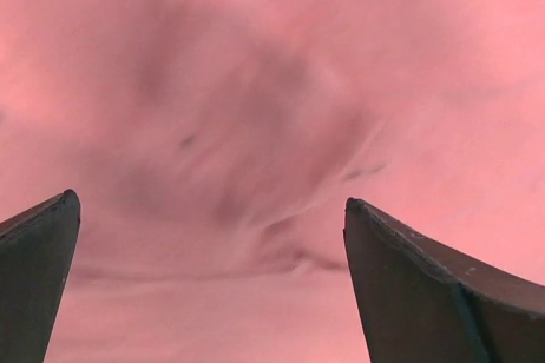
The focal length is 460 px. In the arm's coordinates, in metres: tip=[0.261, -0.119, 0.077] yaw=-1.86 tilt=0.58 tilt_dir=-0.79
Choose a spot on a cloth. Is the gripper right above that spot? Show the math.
Cloth: pixel (223, 51)
Spot straight below the gripper: (171, 136)
Error right in the picture ≈ 0.024 m
Error up in the picture ≈ 0.038 m
Picture right, in the arm's axes = (cos(yaw), sin(yaw)) = (cos(-1.86), sin(-1.86)) = (-0.285, -0.958)
Picture up, in the arm's axes = (-sin(yaw), cos(yaw)) = (0.958, -0.285)
Move = error right × picture right + error up × picture up = 0.024 × (-0.285, -0.958) + 0.038 × (0.958, -0.285) = (0.030, -0.034) m
Goal = tip + move = (0.261, -0.119) + (0.030, -0.034) = (0.291, -0.153) m
Distance to move = √(0.030² + (-0.034)²) = 0.045 m
Lined up (within 0.02 m)? 0.045 ≥ 0.02, so no
